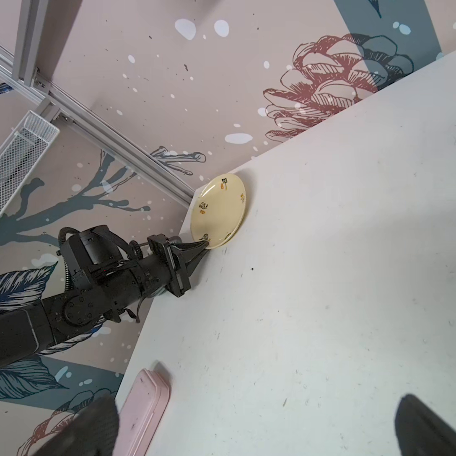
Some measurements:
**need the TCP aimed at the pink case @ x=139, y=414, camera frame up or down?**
Down.

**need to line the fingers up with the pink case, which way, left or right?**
Left.

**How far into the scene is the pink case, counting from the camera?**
0.433 meters.

